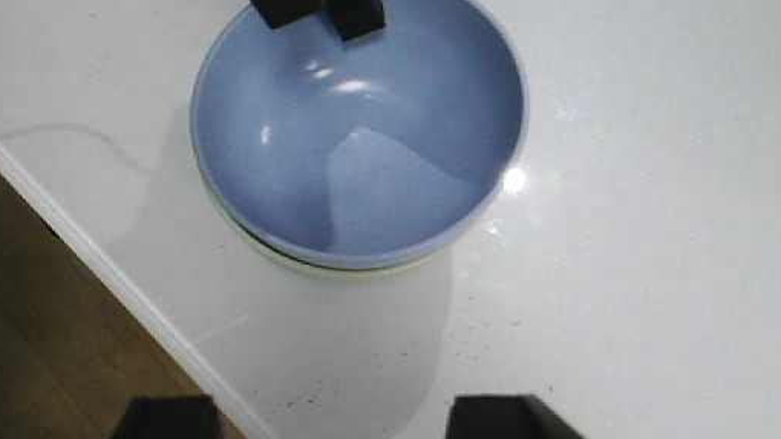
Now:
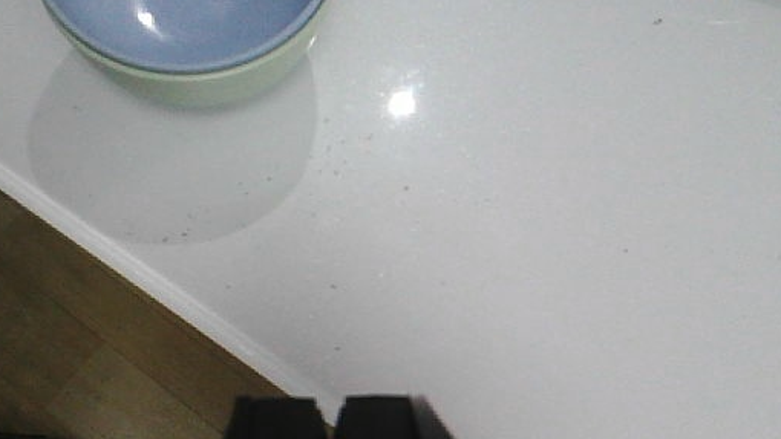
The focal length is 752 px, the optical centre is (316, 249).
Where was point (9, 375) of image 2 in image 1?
[93, 414]
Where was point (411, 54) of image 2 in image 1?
[568, 238]
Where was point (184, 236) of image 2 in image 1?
[310, 403]
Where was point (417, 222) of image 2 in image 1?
hidden
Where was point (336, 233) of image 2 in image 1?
hidden
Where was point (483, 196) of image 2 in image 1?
[633, 411]
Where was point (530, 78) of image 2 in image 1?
[697, 283]
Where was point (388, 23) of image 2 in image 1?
[547, 201]
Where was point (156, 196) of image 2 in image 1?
[288, 355]
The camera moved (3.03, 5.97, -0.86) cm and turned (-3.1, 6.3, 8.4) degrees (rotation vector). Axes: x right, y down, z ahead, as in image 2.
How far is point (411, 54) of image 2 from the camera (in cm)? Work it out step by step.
In image 1: (568, 238)
Lens distortion: small
Corrected for the turn = (568, 238) rotated by (3.1, -6.3, -8.4) degrees = (473, 168)
Parallax in y = 168 - 54 = 114 px
Pixels from centre = 168 - 249 = -81 px
Depth = (focal length · move down - pixels from centre · move ahead) / parallax = (752 · 5.97 - (-81) · (-0.86)) / 114 = (4489.44 - 69.66) / 114 = 4419.78 / 114 = 38.8 cm
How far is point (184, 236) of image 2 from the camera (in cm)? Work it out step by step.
In image 1: (310, 403)
Lens distortion: small
Corrected for the turn = (310, 403) rotated by (3.1, -6.3, -8.4) degrees = (247, 367)
Parallax in y = 367 - 236 = 131 px
Pixels from centre = 367 - 249 = 118 px
Depth = (focal length · move down - pixels from centre · move ahead) / parallax = (752 · 5.97 - 118 · (-0.86)) / 131 = (4489.44 - (-101.48)) / 131 = 4590.92 / 131 = 35.0 cm
